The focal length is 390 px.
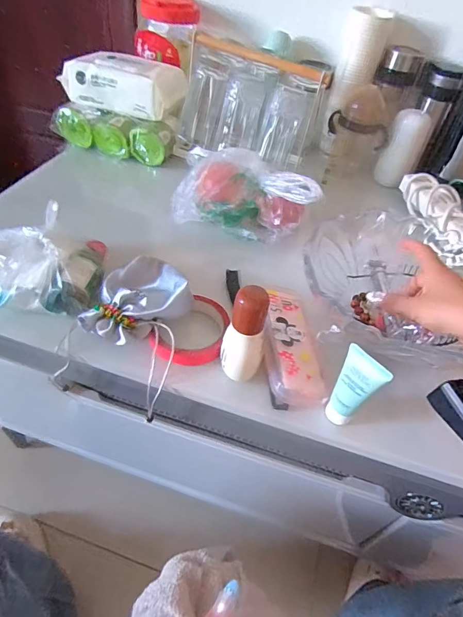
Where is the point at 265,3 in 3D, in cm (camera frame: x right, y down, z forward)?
(7.1, -63.3, 80.0)

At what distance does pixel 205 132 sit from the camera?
69.3 centimetres

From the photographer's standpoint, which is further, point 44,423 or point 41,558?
point 44,423

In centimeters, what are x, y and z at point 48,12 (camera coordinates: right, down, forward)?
(-57.1, -92.7, 120.4)

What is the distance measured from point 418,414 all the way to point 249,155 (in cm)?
42.7

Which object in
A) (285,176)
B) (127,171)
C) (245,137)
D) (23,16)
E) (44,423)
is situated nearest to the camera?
(285,176)

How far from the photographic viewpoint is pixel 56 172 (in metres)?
0.72

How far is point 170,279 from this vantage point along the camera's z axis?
0.45 metres

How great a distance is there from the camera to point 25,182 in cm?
66.1

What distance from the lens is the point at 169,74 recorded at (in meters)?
0.69

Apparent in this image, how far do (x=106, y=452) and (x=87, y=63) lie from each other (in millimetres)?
775

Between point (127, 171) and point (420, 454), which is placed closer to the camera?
point (420, 454)

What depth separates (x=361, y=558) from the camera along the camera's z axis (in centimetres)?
71.5

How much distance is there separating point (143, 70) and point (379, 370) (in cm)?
65.0

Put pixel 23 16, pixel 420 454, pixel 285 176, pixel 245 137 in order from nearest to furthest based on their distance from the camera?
pixel 420 454 → pixel 285 176 → pixel 245 137 → pixel 23 16

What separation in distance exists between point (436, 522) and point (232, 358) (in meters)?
0.33

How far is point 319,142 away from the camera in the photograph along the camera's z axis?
83.1 centimetres

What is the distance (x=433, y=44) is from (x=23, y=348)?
89.6cm

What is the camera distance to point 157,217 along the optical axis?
77.6 cm

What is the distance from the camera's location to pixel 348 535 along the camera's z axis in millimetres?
748

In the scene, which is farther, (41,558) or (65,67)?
(65,67)

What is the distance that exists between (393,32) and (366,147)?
7.39 inches

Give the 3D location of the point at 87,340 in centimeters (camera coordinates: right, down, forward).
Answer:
(-16.4, 3.7, 43.9)
